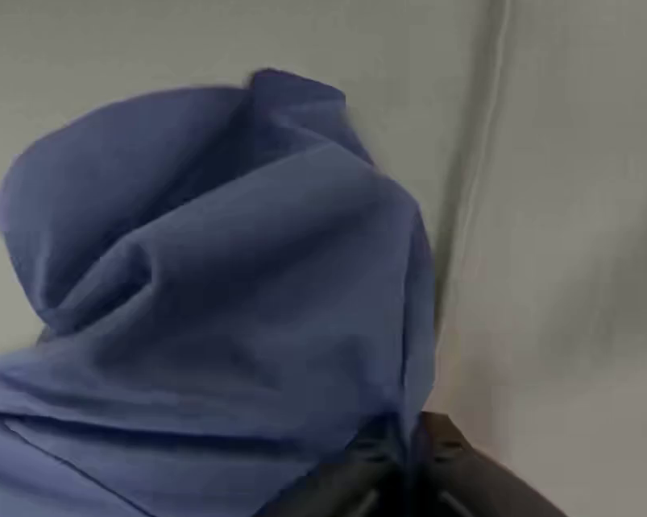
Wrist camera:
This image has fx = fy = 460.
Of the spot at (197, 407) and the spot at (46, 117), the one farther from the camera is the spot at (46, 117).
Looking at the spot at (198, 142) and the spot at (120, 472), the camera sits closer to the spot at (120, 472).
The spot at (599, 477) is at a depth of 9.6 centimetres.
